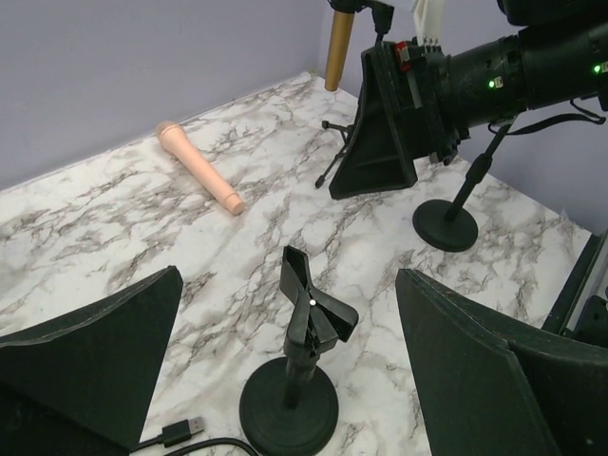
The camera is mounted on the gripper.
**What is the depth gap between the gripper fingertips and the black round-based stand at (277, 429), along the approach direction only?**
0.8 centimeters

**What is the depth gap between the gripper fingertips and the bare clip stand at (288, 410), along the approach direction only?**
2.6 centimeters

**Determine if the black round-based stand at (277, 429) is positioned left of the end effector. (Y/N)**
Y

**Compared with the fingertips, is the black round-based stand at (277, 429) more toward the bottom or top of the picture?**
bottom

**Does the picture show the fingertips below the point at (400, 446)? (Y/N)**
N

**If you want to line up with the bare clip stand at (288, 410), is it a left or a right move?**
left

